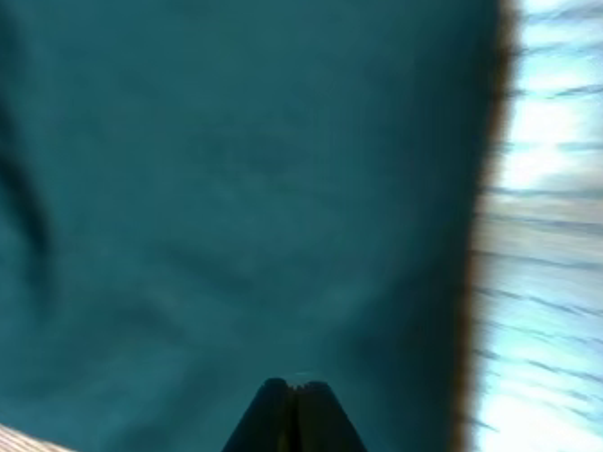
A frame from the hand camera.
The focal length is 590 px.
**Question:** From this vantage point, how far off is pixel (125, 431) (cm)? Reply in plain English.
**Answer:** The distance between the lens and pixel (125, 431) is 22.4 cm.

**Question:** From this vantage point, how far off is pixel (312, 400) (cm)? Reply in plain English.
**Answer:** The distance between the lens and pixel (312, 400) is 8.3 cm.

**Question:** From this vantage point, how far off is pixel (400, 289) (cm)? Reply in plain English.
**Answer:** The distance between the lens and pixel (400, 289) is 15.5 cm.

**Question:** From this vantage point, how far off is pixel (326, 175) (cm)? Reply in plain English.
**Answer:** The distance between the lens and pixel (326, 175) is 15.5 cm.

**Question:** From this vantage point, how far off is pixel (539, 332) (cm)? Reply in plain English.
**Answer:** The distance between the lens and pixel (539, 332) is 14.1 cm.

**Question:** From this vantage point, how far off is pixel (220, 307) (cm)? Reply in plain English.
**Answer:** The distance between the lens and pixel (220, 307) is 18.5 cm.

